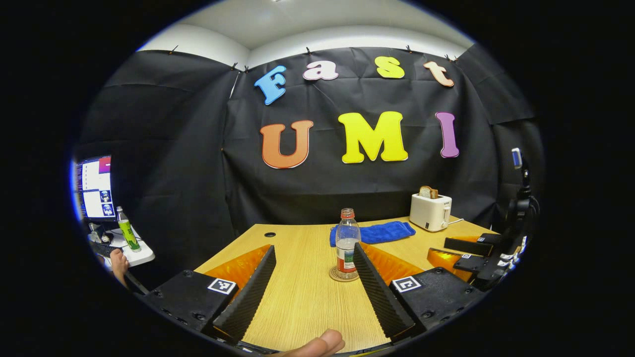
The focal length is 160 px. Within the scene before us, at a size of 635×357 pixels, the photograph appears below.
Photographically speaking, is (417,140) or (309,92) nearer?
(417,140)

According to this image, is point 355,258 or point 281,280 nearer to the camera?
point 355,258

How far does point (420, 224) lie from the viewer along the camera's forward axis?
55.7cm

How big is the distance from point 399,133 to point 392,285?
78.8 cm

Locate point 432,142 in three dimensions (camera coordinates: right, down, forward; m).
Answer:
(0.603, -0.228, 0.636)

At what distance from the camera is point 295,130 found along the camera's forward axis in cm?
77.6

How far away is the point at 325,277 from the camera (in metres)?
0.33

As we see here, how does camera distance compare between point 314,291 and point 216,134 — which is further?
point 216,134

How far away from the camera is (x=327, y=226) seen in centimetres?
70.7

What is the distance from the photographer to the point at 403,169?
0.68 m

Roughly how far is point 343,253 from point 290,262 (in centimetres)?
19.9

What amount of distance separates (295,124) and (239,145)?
338 millimetres

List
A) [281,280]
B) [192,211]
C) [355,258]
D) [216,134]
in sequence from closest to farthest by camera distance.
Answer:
[355,258] < [281,280] < [192,211] < [216,134]

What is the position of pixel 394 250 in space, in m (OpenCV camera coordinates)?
(0.261, 0.265, 0.433)

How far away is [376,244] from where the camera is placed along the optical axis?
0.50 m

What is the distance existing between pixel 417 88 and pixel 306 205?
1016 millimetres

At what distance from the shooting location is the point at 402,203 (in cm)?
69.8

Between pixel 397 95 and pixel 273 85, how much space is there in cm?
75.7

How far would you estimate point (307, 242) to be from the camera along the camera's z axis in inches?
21.69

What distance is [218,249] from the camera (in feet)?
2.16

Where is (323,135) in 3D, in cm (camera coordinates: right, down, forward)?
(3.1, -25.3, 74.9)

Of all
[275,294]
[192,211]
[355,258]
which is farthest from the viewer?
[192,211]

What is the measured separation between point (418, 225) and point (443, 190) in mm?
289
